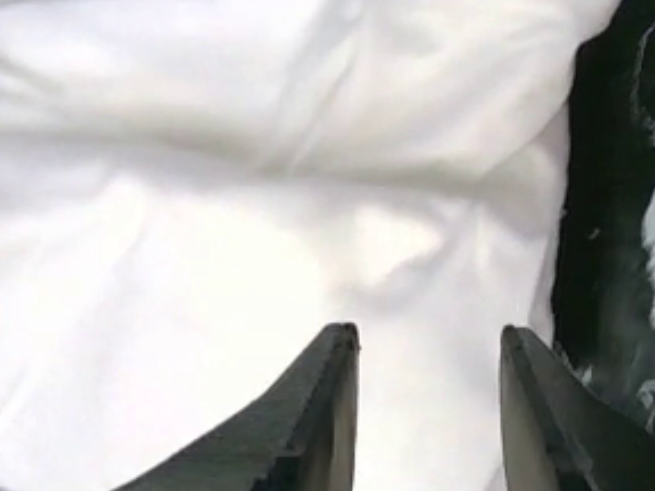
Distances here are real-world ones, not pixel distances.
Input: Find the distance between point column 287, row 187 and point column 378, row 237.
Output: About 2.9 cm.
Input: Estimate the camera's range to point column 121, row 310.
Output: The camera is 26.4 cm from point column 121, row 310.
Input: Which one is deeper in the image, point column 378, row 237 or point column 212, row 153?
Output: Farther: point column 212, row 153
